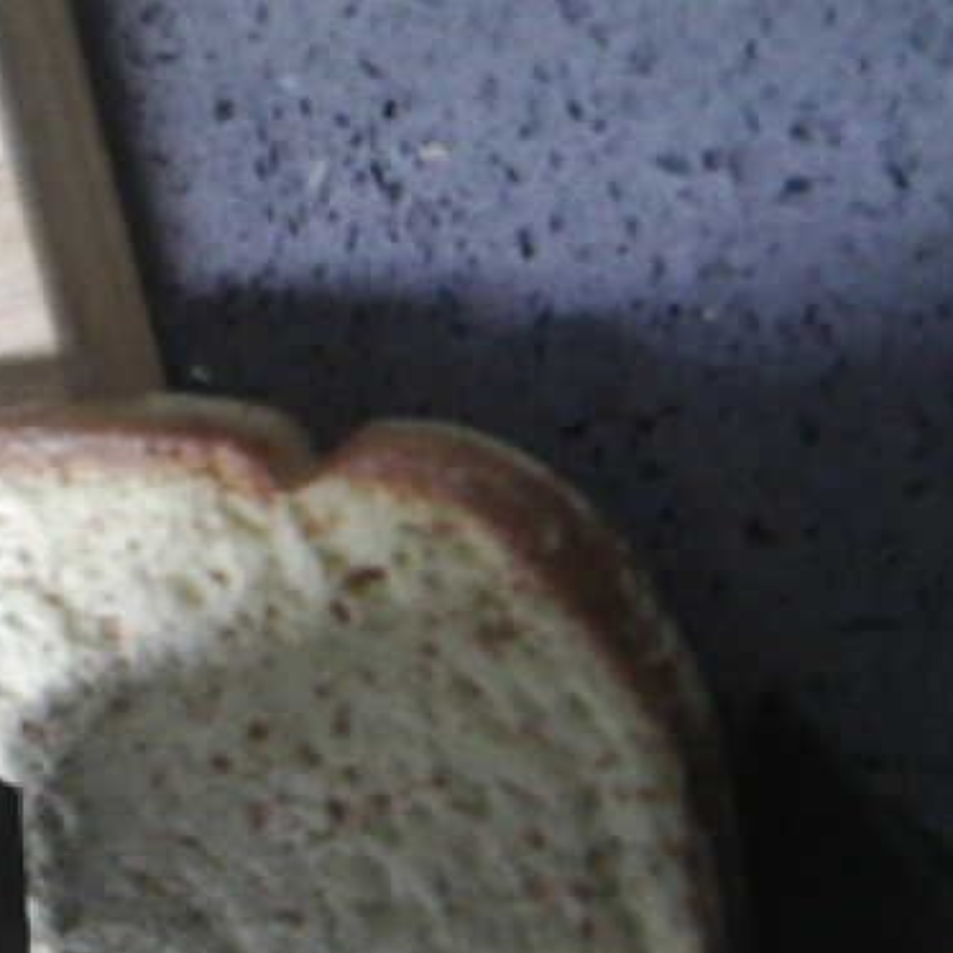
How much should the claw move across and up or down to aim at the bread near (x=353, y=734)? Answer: That's 0.002 m to the left and 0.012 m up.
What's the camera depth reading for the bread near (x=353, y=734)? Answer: That's 0.111 m.
